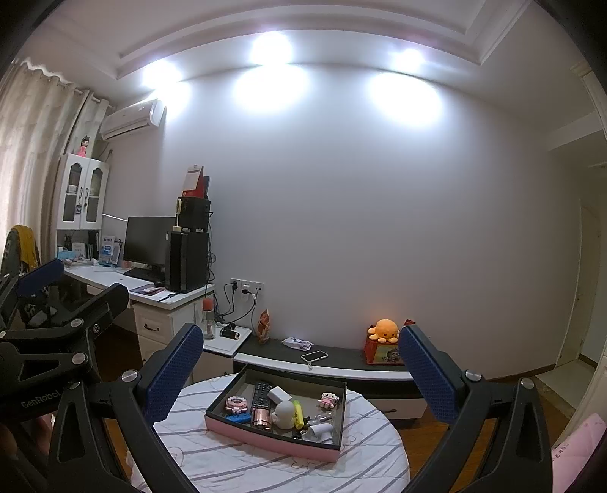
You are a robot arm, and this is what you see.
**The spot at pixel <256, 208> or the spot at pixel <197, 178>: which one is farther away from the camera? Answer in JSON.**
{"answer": "spot at pixel <256, 208>"}

